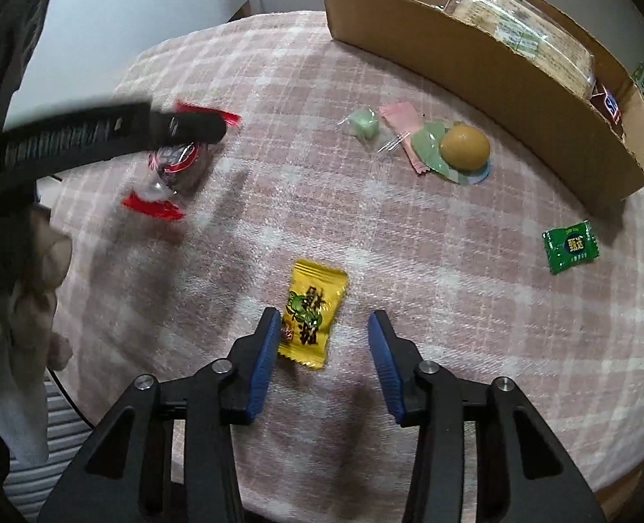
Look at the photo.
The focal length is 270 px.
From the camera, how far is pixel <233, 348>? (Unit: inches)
Pixel <233, 348> sits about 3.4 in away.

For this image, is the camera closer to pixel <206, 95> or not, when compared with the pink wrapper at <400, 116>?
No

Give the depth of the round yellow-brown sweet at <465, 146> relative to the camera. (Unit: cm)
Depth: 11.8 cm.

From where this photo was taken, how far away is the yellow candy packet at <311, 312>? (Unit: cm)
Its depth is about 11.7 cm.

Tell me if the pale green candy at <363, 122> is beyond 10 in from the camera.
No

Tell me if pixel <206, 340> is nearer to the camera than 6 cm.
No

